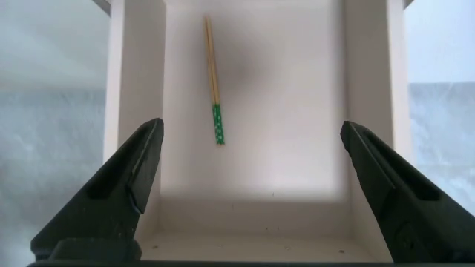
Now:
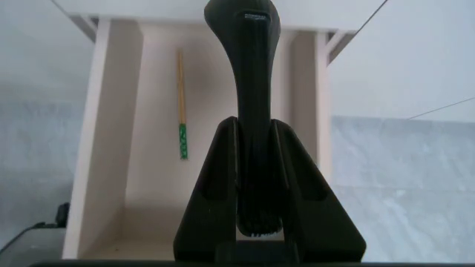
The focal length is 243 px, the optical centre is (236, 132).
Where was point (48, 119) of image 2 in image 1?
[84, 108]
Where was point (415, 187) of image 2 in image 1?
out of view
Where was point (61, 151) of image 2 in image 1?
[99, 139]
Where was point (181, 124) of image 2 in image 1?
[215, 105]
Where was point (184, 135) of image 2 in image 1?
[219, 117]
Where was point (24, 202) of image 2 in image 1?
[71, 189]
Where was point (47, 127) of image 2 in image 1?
[84, 116]
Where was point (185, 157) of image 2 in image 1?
[221, 142]
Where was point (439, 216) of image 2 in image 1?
out of view
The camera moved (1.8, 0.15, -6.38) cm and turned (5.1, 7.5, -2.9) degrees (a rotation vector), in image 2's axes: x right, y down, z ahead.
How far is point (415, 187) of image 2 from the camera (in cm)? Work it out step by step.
In image 1: out of view, so can't triangulate
Depth ≈ 85.0 cm
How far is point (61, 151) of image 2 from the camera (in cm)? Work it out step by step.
In image 1: (99, 139)
Lens distortion: small
Without the rotation = (99, 139) rotated by (-5.1, -7.5, 2.9) degrees = (52, 154)
Shift in x = 52 - 61 = -9 px, too small to triangulate
Depth ≈ 82.4 cm
